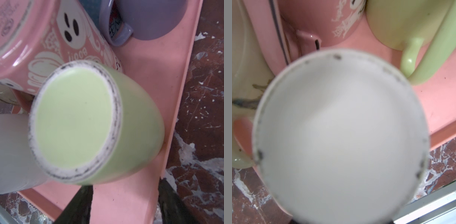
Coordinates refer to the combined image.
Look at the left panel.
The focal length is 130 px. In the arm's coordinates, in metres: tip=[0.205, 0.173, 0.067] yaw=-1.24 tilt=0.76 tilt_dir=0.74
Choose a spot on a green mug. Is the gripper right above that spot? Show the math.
Green mug: pixel (75, 120)
Going straight down, the gripper lands at: (140, 169)
Gap right in the image ≈ -0.007 m
Gap up in the image ≈ 0.039 m
Image right, in the arm's axes = (cos(yaw), sin(yaw)) = (cos(-1.24), sin(-1.24)) = (0.325, -0.946)
Image up, in the arm's axes = (-sin(yaw), cos(yaw)) = (0.946, 0.325)
Move = gap right × image right + gap up × image up = -0.007 × (0.325, -0.946) + 0.039 × (0.946, 0.325) = (0.035, 0.019) m
New position = tip + move = (0.205, 0.173) + (0.035, 0.019) = (0.240, 0.192) m
Distance to move = √(0.035² + 0.019²) = 0.040 m
Lined up (within 0.02 m)? 0.040 ≥ 0.02, so no
